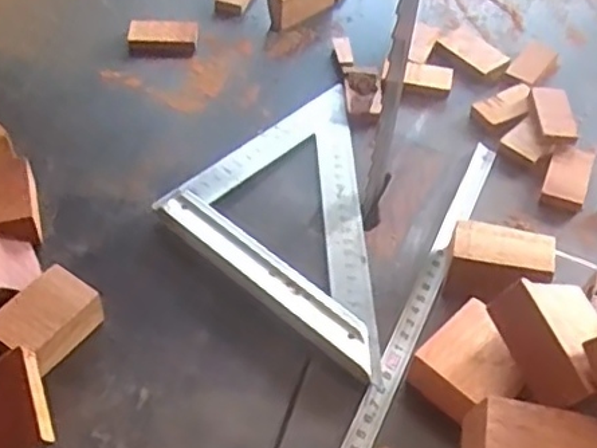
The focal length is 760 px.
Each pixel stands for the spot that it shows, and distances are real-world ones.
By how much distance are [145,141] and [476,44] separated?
0.932ft

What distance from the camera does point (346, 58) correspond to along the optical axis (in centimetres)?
61.2

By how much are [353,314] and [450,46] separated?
0.935 ft

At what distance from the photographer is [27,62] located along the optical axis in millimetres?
595

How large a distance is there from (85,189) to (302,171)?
15.0cm

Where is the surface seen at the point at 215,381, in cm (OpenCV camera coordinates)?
(-4.7, 9.0, 43.3)

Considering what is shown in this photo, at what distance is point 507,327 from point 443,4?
383 millimetres

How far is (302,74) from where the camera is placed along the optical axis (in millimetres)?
612

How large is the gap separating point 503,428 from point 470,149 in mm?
253

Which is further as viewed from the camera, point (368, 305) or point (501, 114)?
point (501, 114)

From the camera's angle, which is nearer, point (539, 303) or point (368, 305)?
point (539, 303)

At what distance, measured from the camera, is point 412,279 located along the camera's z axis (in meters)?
0.482

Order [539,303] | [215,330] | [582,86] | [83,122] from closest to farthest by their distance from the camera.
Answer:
[539,303] → [215,330] → [83,122] → [582,86]

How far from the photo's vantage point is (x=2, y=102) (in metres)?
0.565

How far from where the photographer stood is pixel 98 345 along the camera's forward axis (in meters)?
0.443

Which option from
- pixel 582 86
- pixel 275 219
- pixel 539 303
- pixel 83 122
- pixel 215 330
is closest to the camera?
pixel 539 303

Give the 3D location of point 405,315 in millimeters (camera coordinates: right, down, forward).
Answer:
(65, 56, 462)

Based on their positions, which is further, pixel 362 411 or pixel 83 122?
pixel 83 122

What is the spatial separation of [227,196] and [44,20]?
252 millimetres

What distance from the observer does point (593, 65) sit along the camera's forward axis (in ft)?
2.117

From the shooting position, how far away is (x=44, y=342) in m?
0.409

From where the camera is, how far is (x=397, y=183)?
54.0 cm

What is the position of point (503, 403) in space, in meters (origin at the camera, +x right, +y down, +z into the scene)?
(0.098, 0.086, 0.364)
